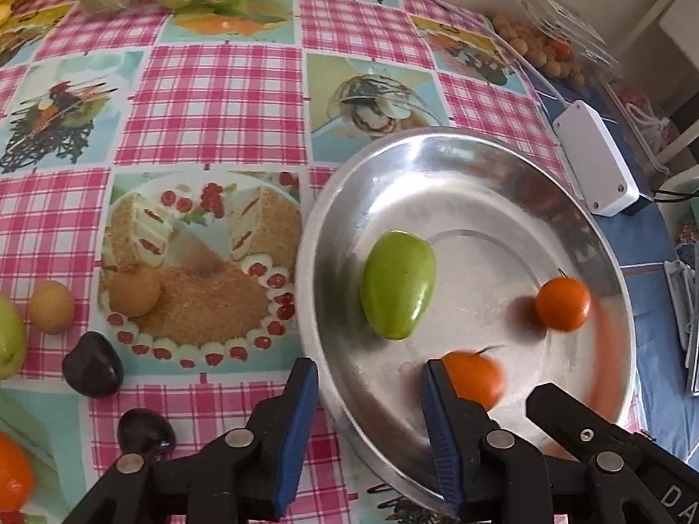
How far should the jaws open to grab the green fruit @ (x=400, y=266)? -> Close to 3.5 cm.
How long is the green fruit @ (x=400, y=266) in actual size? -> Roughly 5.2 cm at its longest.
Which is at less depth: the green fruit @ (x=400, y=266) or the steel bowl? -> It's the green fruit.
